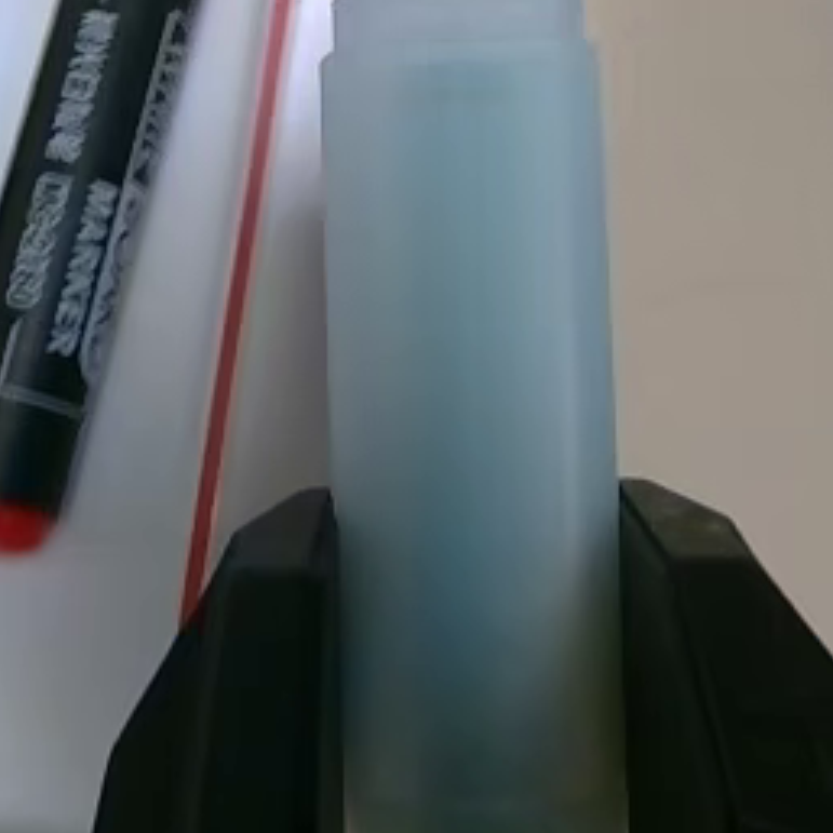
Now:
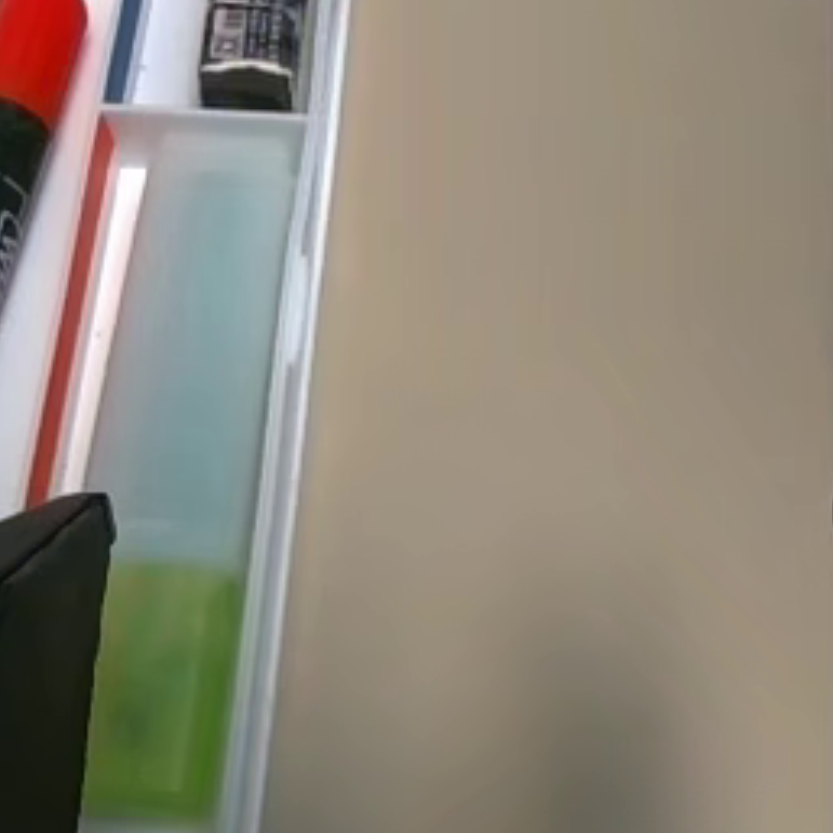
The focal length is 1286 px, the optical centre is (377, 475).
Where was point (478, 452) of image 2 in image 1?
[747, 337]
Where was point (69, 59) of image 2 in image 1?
out of view
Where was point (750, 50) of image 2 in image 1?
out of view
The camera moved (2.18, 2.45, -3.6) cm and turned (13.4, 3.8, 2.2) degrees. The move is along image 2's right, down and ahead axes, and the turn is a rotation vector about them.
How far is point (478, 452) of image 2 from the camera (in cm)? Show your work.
Same point in image 1: (747, 337)
Lens distortion: small
Corrected for the turn = (747, 337) rotated by (-13.4, -3.8, -2.2) degrees = (657, 627)
Shift in x = 657 - 478 = 179 px
Pixels from centre = 657 - 377 = 280 px
Depth = (focal length * move right - pixels from centre * move ahead) / shift = (1286 * 2.18 - 280 * (-3.6)) / 179 = (2803.48 - (-1008)) / 179 = 3811.48 / 179 = 21.3 cm
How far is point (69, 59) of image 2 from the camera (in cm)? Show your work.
Same point in image 1: out of view, so can't triangulate
Estimated depth ~ 23.1 cm
